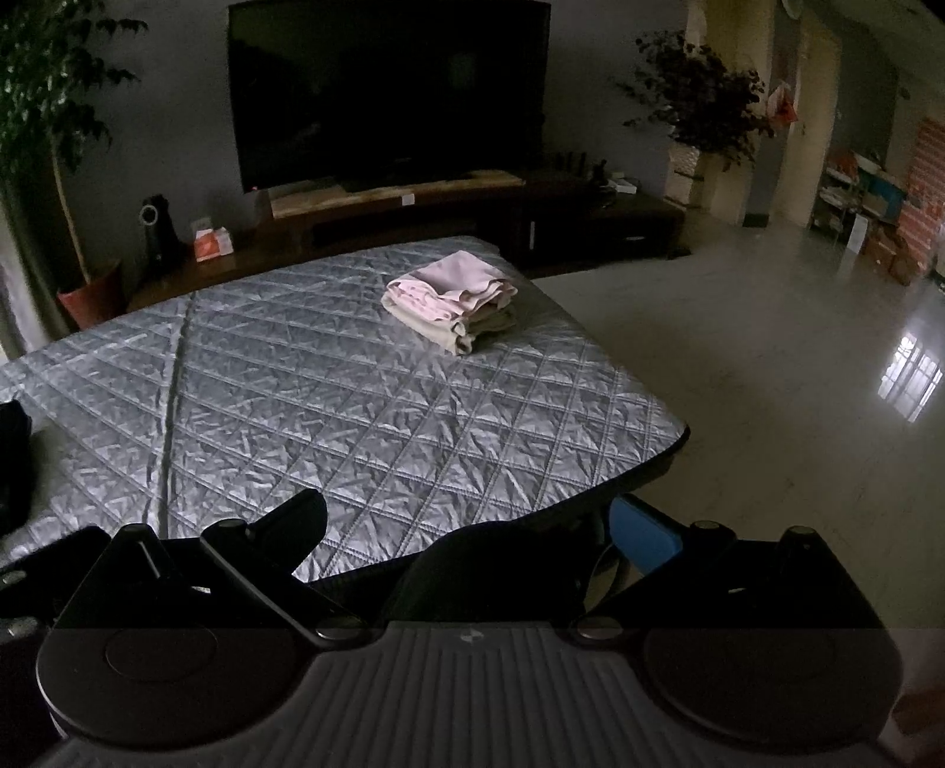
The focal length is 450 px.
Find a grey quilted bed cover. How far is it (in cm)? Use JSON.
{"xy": [198, 409], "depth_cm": 51.8}
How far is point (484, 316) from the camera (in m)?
0.60
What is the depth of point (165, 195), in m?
1.23
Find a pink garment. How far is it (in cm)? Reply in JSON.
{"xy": [454, 286], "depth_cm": 63.5}
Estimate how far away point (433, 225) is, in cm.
136.8
